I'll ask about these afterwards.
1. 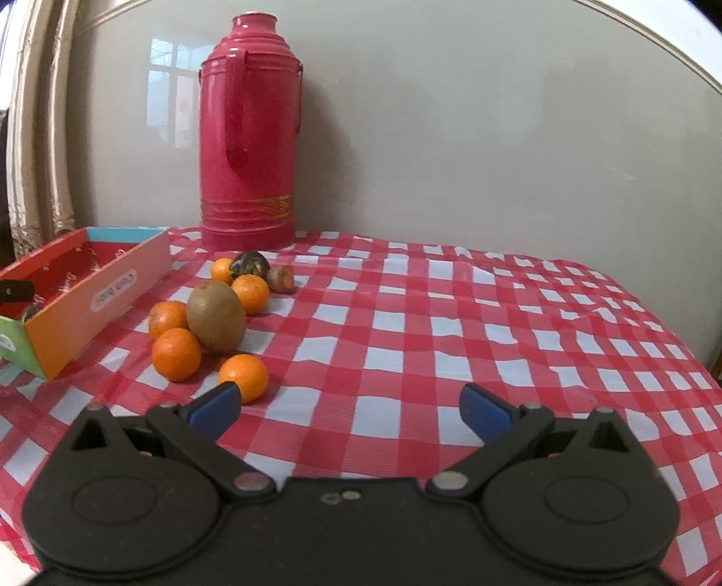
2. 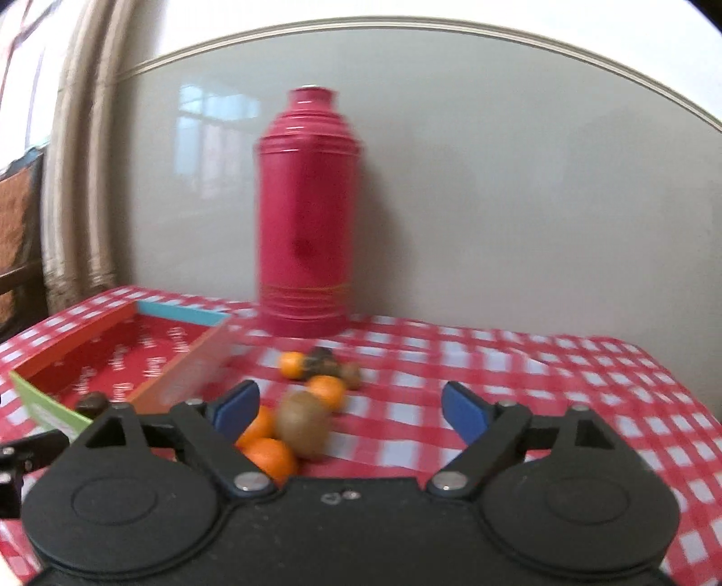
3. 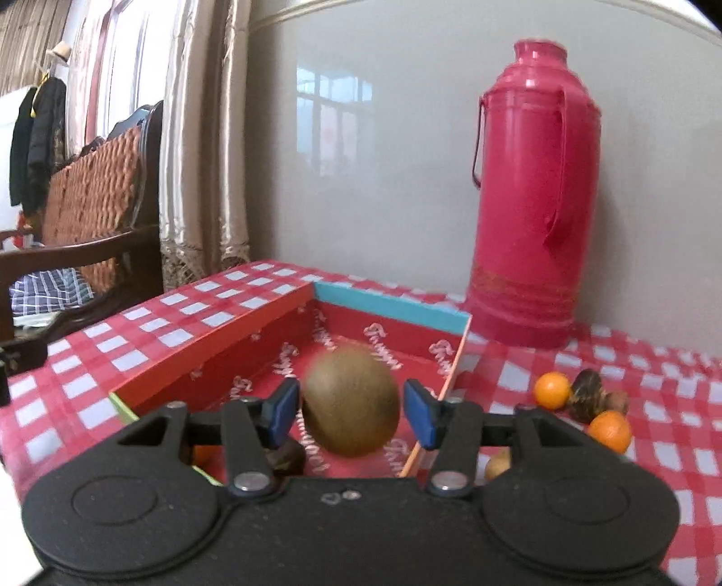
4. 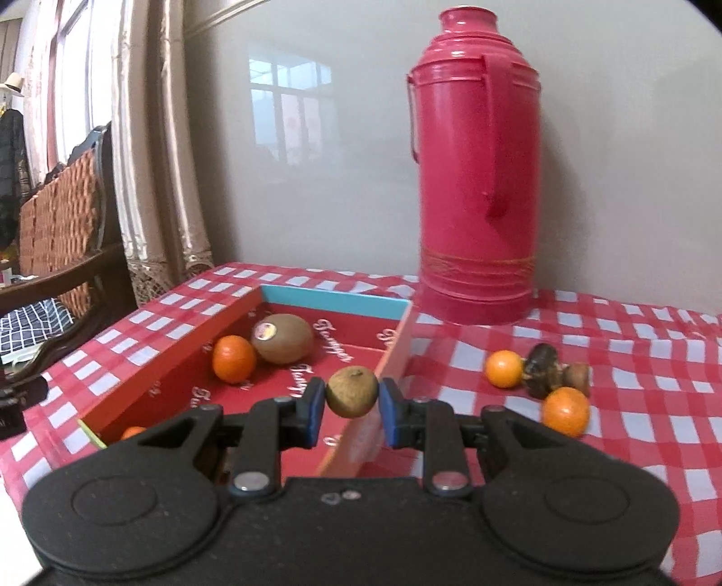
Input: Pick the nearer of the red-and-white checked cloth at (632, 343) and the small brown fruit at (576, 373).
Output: the small brown fruit
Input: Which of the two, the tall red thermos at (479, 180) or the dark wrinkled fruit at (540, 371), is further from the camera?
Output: the tall red thermos
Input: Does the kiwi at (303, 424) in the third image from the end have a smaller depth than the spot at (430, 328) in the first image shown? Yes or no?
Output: yes
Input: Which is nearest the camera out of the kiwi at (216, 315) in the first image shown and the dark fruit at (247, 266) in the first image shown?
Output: the kiwi
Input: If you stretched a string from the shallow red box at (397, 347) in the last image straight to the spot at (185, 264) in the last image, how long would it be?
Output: about 56.5 cm
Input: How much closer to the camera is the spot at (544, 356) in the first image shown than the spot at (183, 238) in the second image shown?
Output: 37.0 cm
